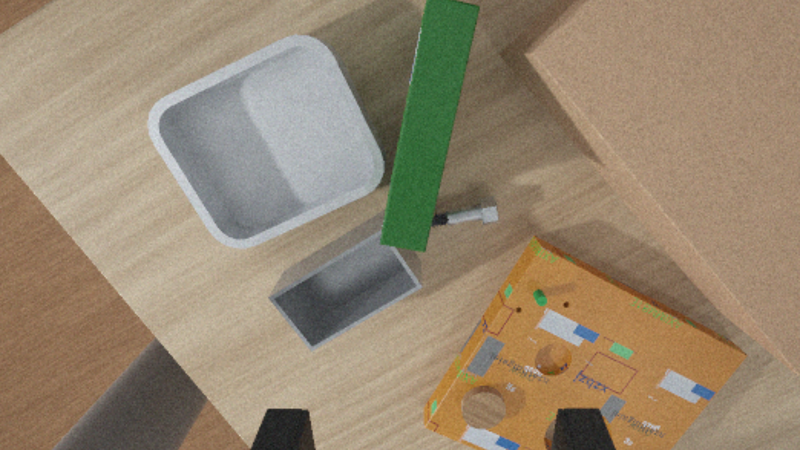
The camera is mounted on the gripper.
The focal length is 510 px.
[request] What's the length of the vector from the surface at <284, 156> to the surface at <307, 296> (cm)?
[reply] 9.1 centimeters
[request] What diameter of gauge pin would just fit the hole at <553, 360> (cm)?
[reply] 2.4 centimeters
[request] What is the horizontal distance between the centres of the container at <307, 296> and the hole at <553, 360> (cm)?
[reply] 14.2 centimeters
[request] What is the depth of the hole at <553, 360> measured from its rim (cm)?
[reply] 0.6 centimeters
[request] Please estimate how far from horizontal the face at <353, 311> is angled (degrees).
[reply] 90 degrees
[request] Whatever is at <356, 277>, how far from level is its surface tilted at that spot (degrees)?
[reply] 0 degrees
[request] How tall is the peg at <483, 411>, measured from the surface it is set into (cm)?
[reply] 0.7 centimeters
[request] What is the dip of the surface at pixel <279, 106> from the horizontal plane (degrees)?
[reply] 0 degrees
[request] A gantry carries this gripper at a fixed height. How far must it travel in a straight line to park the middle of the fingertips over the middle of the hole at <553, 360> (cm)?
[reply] 12.7 centimeters
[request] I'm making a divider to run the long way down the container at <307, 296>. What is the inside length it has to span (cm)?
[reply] 7.2 centimeters
